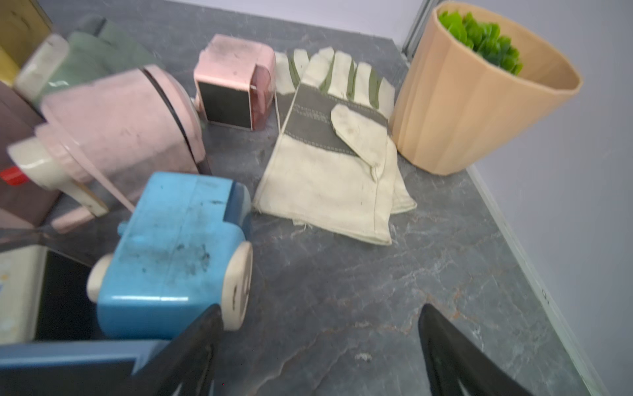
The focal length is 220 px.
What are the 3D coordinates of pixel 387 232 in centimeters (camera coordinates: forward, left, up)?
(19.9, -6.3, -3.2)

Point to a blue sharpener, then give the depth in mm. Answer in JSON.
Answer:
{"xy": [178, 247], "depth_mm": 113}

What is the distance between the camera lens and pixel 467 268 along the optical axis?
0.673 feet

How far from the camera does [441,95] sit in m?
0.199

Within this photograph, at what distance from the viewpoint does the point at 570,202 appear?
0.732 ft

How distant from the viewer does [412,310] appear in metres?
0.177

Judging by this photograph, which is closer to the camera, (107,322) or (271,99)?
(107,322)

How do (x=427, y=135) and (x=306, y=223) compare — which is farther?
(x=427, y=135)

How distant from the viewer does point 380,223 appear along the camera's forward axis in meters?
0.202

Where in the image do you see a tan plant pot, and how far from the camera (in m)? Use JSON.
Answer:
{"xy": [462, 113], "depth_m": 0.195}

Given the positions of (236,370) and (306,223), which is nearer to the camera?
(236,370)

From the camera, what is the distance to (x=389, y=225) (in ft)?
0.702

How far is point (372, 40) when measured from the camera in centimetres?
41.5

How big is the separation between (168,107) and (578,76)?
316 millimetres

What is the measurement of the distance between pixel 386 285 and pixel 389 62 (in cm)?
36.7

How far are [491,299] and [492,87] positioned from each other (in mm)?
164

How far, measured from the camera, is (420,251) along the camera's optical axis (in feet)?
0.676

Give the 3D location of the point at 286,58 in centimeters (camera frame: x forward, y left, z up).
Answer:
(31.8, 4.3, 18.0)

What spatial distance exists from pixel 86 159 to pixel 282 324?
143mm
